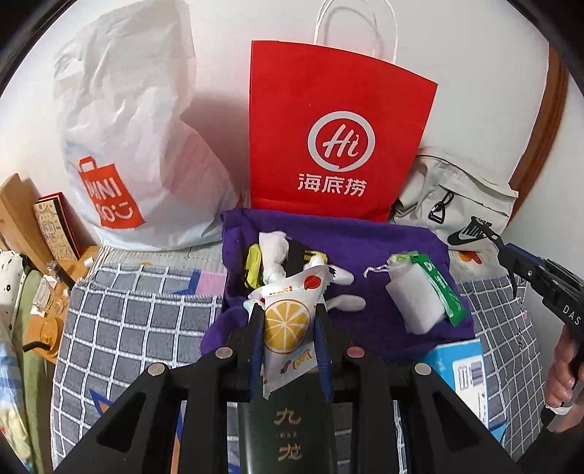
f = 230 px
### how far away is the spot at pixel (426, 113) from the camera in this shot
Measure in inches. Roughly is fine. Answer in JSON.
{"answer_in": 8}

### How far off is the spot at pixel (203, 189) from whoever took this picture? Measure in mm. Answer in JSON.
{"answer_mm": 248}

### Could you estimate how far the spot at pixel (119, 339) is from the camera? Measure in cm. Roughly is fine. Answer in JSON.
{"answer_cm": 21}

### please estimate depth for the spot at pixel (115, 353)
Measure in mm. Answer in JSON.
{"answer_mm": 195}

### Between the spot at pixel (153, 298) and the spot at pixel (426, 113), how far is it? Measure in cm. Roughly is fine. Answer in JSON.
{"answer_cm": 43}

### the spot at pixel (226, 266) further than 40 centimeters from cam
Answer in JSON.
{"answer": false}

